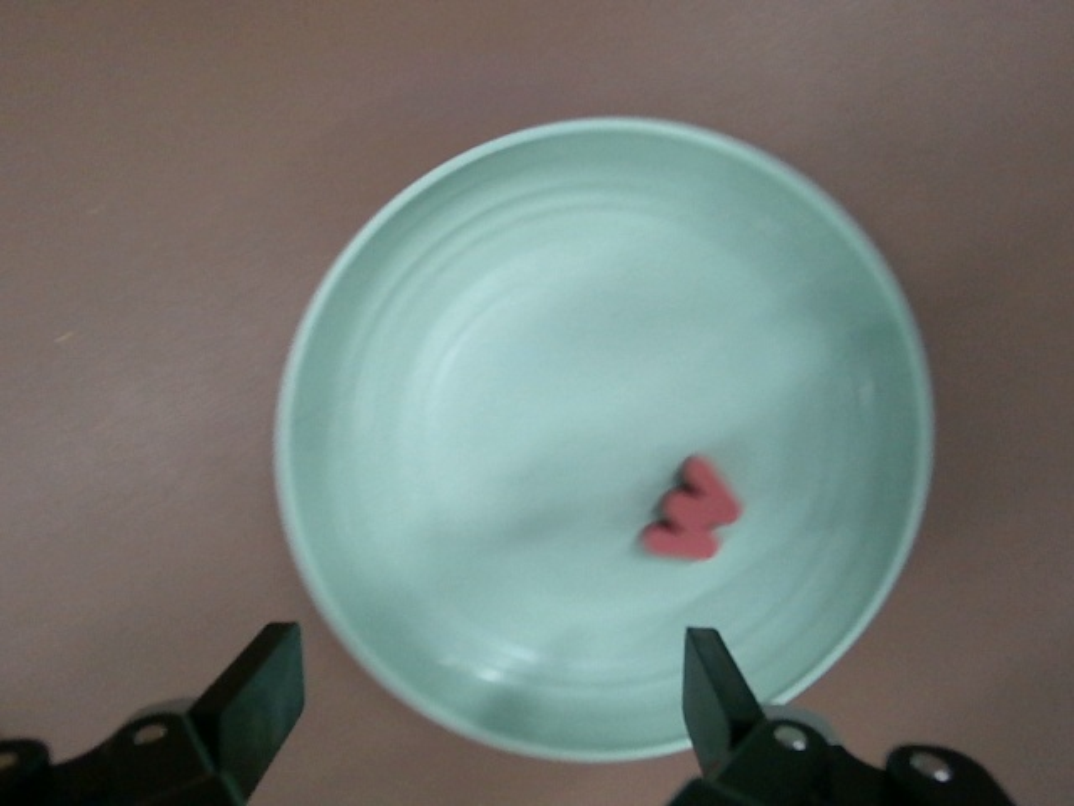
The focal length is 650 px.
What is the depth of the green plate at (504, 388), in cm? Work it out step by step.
True size ≈ 19.9 cm
Edge pixels: (303, 577), (901, 298)
Apparent size = √((901 - 303)² + (577 - 298)²) = 660 px
Depth = focal length × true size / apparent size = 650 × 19.9 / 660 = 19.6 cm
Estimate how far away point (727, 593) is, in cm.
22.5
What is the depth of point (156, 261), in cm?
21.3
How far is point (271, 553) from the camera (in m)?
0.227
